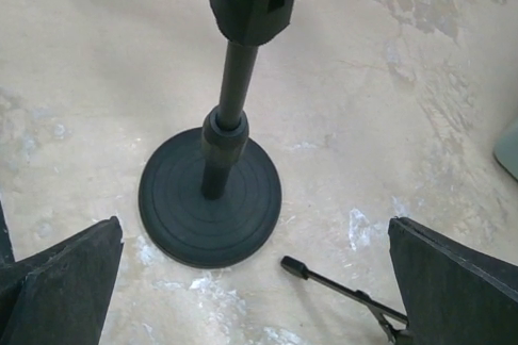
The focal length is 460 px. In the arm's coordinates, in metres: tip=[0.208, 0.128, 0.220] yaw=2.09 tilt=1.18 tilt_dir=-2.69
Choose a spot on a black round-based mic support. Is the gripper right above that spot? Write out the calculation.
Black round-based mic support: at (210, 196)
Going straight down, the gripper lands at: (210, 289)
Offset right in the picture ~ -0.003 m
Offset up in the picture ~ 0.063 m
Picture right, in the arm's axes = (cos(yaw), sin(yaw)) = (cos(2.09), sin(2.09)) = (-0.496, 0.868)
Picture up, in the arm's axes = (-sin(yaw), cos(yaw)) = (-0.868, -0.496)
Move = offset right * picture right + offset up * picture up = -0.003 * (-0.496, 0.868) + 0.063 * (-0.868, -0.496) = (-0.053, -0.034) m
Goal = tip + move = (0.208, 0.128) + (-0.053, -0.034) = (0.155, 0.094) m
Length of the move = sqrt((-0.053)**2 + (-0.034)**2) = 0.063 m
Lined up (within 0.02 m)? 0.063 >= 0.02, so no
